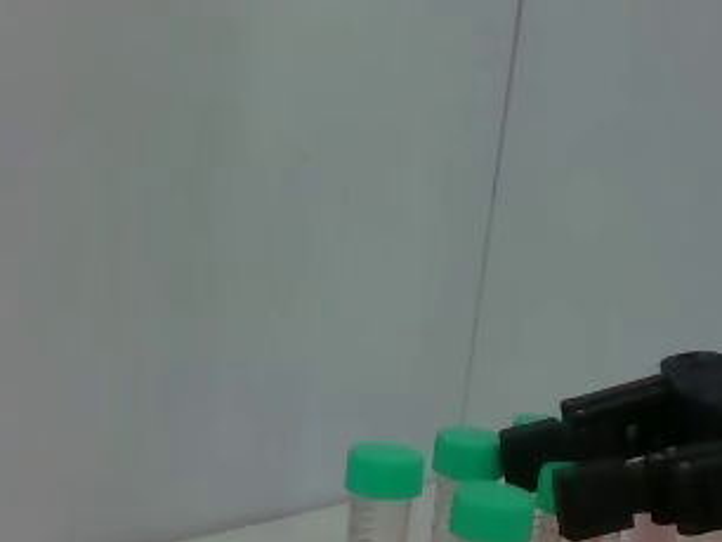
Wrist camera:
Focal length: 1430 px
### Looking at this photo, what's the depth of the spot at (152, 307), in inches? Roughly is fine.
24 inches

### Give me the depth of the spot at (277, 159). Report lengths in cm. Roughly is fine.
63 centimeters

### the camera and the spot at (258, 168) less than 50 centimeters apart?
no

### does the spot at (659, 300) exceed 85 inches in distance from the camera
no

